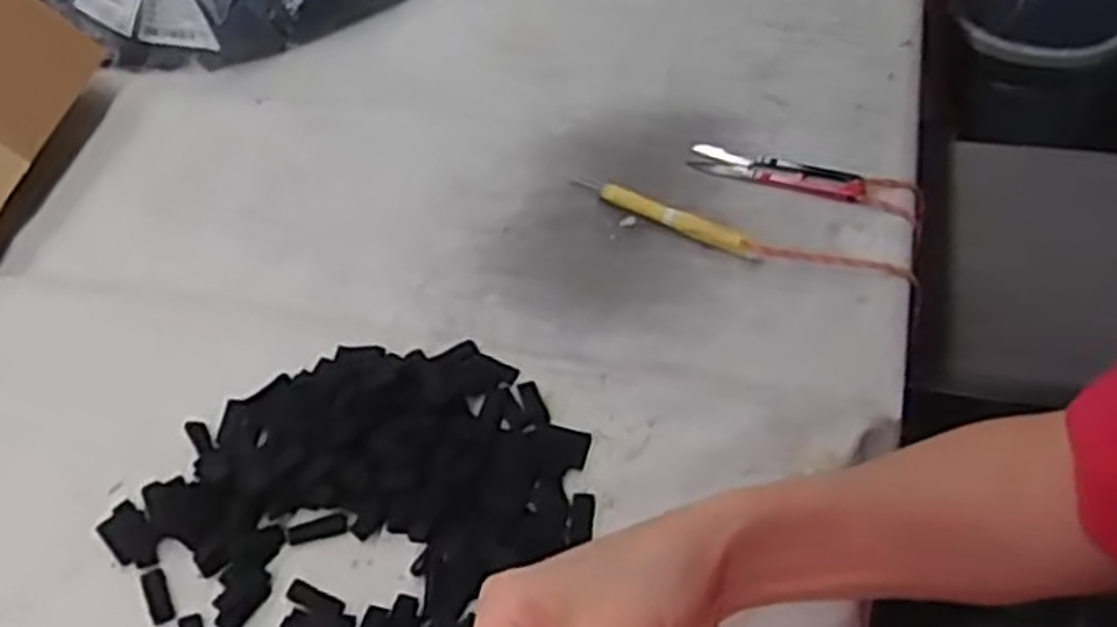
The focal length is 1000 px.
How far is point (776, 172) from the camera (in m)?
0.61
